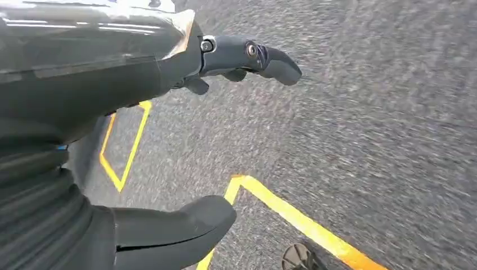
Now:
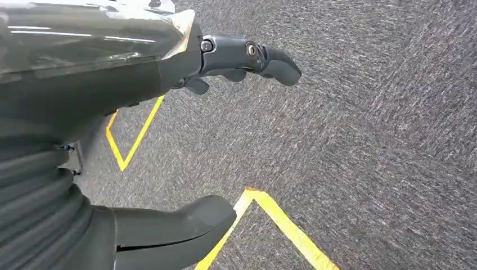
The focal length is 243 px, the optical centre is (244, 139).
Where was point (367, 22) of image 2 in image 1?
out of view
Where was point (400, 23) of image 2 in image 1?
out of view
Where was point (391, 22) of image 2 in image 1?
out of view
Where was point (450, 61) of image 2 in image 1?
out of view
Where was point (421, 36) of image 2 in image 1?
out of view
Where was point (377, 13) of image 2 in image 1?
out of view
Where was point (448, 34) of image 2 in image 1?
out of view
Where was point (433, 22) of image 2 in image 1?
out of view
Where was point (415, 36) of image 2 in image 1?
out of view
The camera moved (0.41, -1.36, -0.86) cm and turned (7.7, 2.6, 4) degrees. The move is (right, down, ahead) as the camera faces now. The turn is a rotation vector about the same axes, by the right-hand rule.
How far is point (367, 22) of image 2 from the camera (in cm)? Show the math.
Same point in image 1: out of view, so can't triangulate
Estimated depth ≈ 37.2 cm
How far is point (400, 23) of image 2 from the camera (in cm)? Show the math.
Same point in image 1: out of view, so can't triangulate
Estimated depth ≈ 34.2 cm
